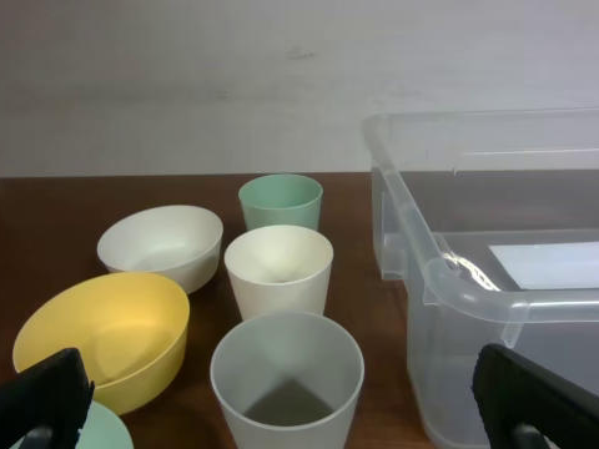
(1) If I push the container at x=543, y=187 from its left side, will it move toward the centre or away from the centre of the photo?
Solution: Away from the centre.
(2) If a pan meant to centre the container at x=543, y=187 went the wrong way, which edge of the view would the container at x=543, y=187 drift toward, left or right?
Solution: Right.
